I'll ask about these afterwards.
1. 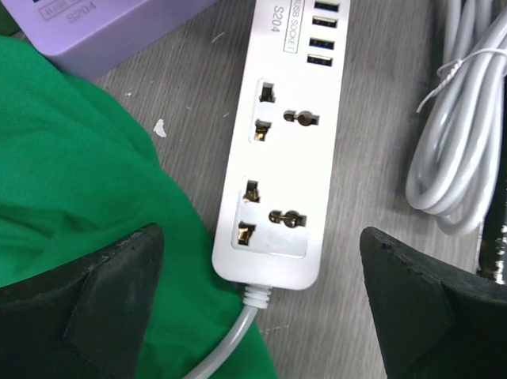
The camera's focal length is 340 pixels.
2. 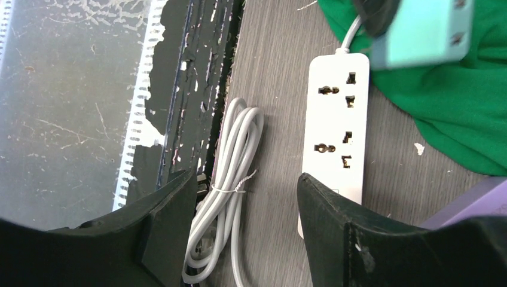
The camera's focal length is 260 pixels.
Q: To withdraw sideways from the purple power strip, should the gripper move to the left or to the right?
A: Left.
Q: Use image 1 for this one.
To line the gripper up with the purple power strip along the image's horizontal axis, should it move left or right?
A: Left.
